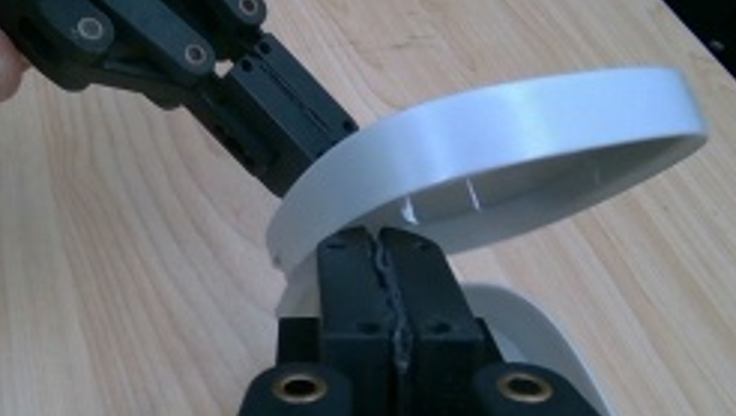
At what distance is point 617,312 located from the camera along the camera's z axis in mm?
314

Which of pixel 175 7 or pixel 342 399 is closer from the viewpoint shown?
pixel 342 399

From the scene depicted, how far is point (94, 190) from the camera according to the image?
27.6 cm

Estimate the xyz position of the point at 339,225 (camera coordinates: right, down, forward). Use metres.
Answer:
(-0.005, 0.003, 0.105)

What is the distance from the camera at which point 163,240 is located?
10.63 inches

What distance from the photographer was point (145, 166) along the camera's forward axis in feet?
0.949

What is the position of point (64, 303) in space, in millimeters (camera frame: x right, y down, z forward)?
(-118, 37, 243)

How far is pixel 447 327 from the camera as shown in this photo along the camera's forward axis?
79mm

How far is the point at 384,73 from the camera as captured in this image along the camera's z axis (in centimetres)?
36.7

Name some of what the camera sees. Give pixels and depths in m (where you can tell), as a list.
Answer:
- lid (495, 154): 0.091 m
- container (543, 327)

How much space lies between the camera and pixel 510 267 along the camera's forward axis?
0.311 meters

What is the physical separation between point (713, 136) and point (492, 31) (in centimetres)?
14.8

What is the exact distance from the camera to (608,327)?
30.7 cm

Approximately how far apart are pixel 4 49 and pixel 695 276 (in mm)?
325

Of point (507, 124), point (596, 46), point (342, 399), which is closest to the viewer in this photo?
point (342, 399)

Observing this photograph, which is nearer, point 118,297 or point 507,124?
point 507,124

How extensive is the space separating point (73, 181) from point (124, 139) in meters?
0.032
